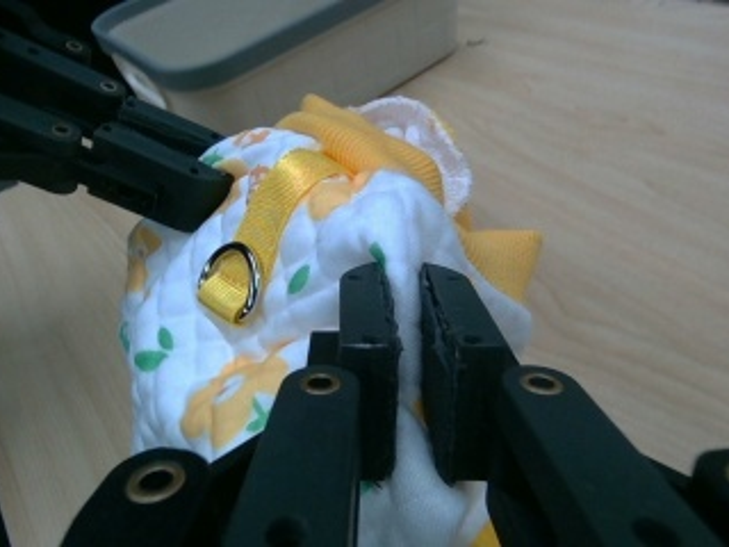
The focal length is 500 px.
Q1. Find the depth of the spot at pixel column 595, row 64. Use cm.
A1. That's 38.4 centimeters.

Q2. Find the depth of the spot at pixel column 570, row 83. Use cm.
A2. That's 37.4 centimeters.

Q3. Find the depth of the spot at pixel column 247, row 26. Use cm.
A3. That's 45.4 centimeters.

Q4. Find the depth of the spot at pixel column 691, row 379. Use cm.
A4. That's 20.8 centimeters.

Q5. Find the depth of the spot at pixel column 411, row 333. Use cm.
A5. That's 9.2 centimeters.

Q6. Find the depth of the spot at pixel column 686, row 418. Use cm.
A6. That's 19.7 centimeters.

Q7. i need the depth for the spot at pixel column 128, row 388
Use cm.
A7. Looks like 25.3 centimeters.

